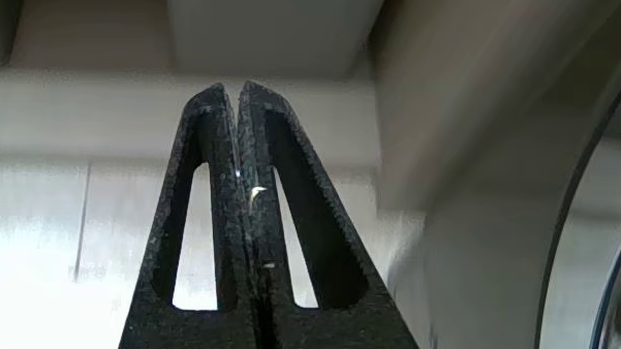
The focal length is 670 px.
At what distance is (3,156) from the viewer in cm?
77.7

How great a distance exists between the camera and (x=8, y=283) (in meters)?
0.728

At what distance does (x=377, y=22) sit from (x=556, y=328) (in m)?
0.509

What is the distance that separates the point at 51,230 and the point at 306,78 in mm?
376

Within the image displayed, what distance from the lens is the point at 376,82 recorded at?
33.86 inches

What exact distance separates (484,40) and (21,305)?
55.4 centimetres

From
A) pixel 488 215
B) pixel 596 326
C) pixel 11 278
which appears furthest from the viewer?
pixel 11 278

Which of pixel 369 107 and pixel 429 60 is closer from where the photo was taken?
pixel 429 60

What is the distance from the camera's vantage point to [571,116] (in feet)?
1.465

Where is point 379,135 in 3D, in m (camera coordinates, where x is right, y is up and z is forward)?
(0.081, 0.049, 0.858)

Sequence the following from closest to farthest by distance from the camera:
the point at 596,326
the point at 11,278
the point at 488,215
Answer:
the point at 596,326 → the point at 488,215 → the point at 11,278

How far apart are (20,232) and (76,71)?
0.721 feet

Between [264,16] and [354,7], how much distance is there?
10.0 centimetres

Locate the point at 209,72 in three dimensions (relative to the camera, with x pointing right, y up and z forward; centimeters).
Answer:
(-13.2, 13.1, 84.8)

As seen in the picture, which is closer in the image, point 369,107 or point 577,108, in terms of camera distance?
point 577,108

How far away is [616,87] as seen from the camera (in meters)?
0.401

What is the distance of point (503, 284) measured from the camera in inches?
21.11

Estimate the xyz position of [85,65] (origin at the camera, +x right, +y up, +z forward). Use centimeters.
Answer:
(-29.4, 14.2, 82.8)

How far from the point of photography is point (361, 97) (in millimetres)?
880

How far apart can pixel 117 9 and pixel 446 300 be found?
55.7cm

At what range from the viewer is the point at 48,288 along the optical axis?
73.4 centimetres

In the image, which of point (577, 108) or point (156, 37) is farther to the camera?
point (156, 37)

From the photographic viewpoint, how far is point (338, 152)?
0.847m
